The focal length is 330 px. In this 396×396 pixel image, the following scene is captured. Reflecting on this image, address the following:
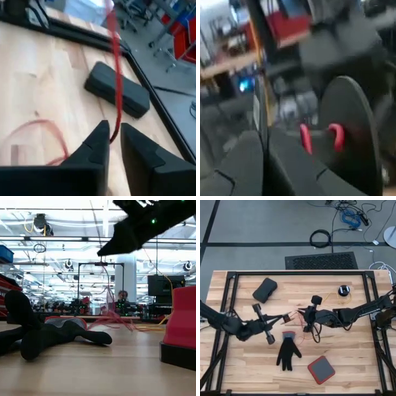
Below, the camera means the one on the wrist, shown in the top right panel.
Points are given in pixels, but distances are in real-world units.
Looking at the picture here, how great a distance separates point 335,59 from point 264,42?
823mm

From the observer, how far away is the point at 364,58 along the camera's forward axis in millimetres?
287

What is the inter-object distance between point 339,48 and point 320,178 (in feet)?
0.75

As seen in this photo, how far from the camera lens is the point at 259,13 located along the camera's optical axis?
3.515ft

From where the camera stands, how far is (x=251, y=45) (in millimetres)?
2357

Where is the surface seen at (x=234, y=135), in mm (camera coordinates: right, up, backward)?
(-563, -327, -2863)

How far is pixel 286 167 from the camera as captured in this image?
0.07 metres

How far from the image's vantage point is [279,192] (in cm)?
8.0

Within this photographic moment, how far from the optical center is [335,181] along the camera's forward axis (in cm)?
7.0

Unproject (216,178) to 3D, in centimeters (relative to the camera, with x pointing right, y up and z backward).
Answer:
(-1.7, -1.7, -6.7)

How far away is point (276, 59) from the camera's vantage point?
3.490ft

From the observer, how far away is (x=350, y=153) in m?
0.22

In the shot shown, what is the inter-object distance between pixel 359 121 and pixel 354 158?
2.3 cm

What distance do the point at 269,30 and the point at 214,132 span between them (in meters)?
1.80

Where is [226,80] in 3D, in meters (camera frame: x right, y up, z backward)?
(-0.635, 0.159, -2.893)

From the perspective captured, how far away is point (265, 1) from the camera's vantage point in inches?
43.09
